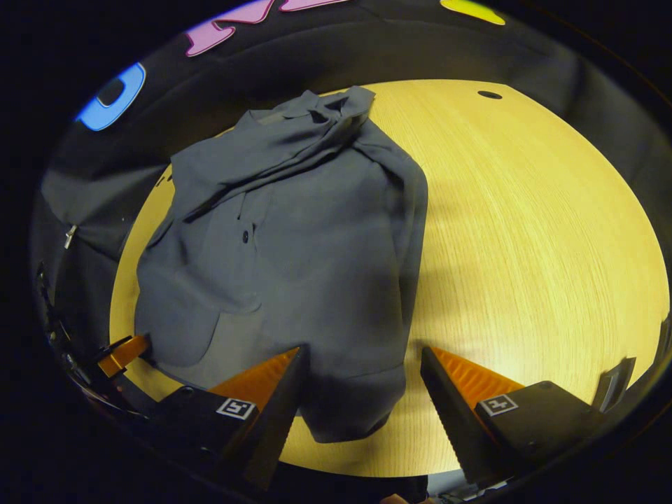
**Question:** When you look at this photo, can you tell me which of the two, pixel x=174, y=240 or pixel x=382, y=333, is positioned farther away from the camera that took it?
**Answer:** The farther one is pixel x=174, y=240.

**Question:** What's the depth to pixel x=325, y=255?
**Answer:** Its depth is about 7.7 inches.

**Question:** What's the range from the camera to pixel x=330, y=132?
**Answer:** Pixel x=330, y=132 sits about 8.5 inches away.

